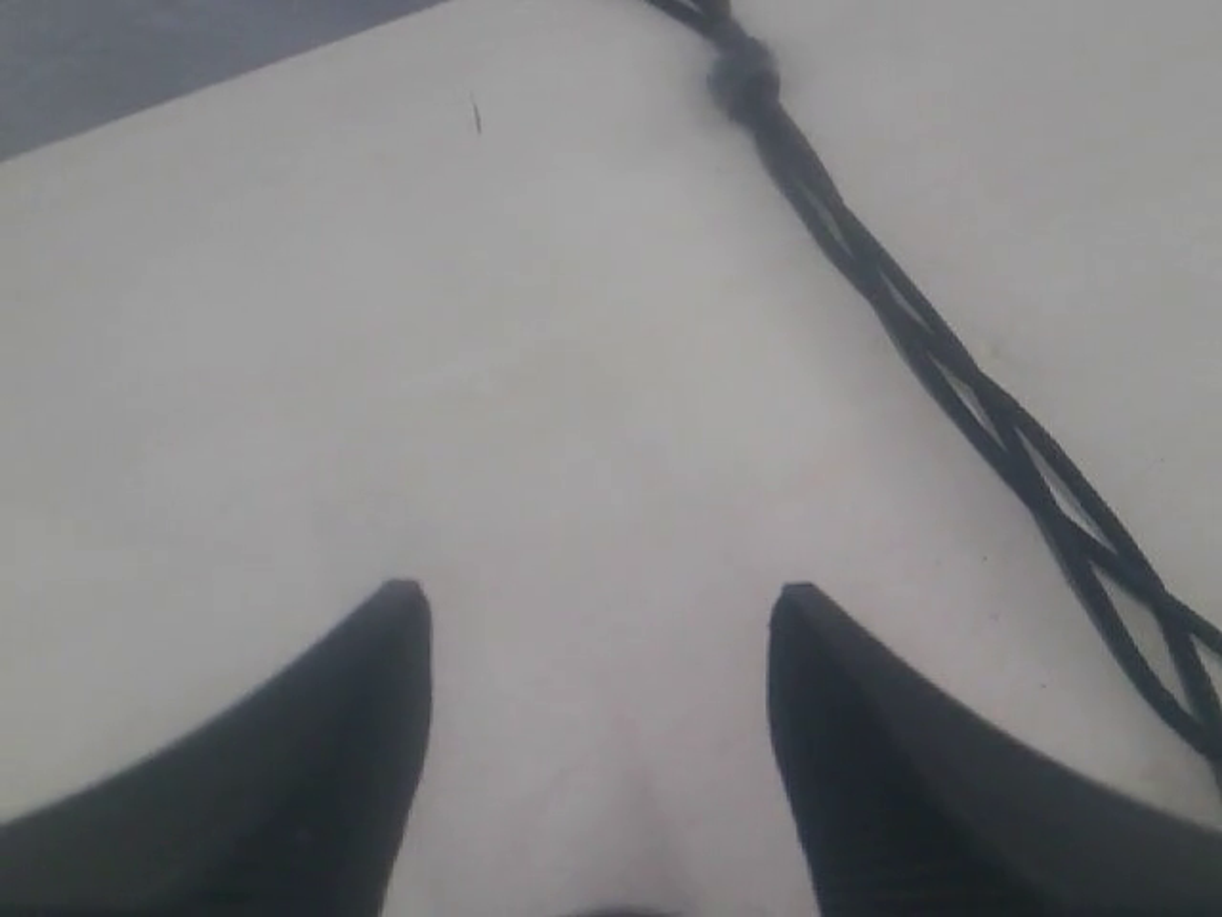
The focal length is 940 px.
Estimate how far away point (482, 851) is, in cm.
30.3
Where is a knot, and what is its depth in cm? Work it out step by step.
Position in the image: (745, 81)
Edge pixels: (708, 85), (768, 50)
Size in the image = √((768 − 708)² + (85 − 50)²) = 69 px
True size ≈ 2.9 cm
Distance from the camera = focal length × true size ÷ size in the image = 940 × 2.9 ÷ 69 = 39.5 cm
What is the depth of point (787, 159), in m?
0.405
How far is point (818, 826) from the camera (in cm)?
10.2
